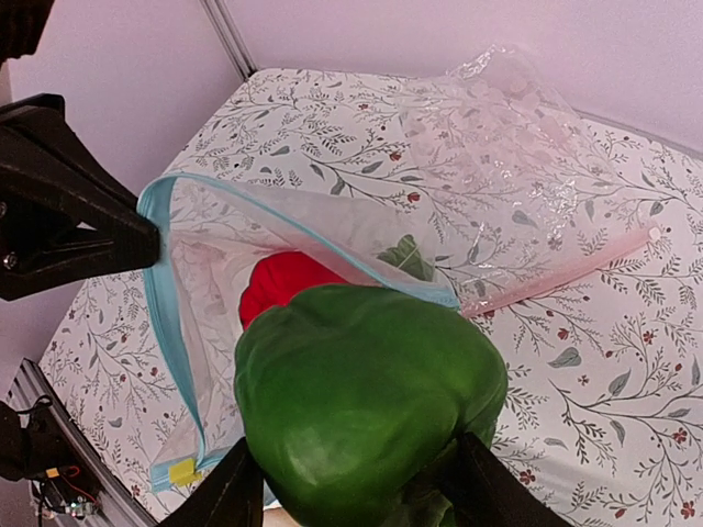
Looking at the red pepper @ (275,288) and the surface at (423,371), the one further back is the red pepper @ (275,288).
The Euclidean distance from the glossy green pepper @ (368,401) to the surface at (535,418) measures 0.289 meters.
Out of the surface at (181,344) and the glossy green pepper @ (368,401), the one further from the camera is the surface at (181,344).
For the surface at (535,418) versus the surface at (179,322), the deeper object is the surface at (535,418).
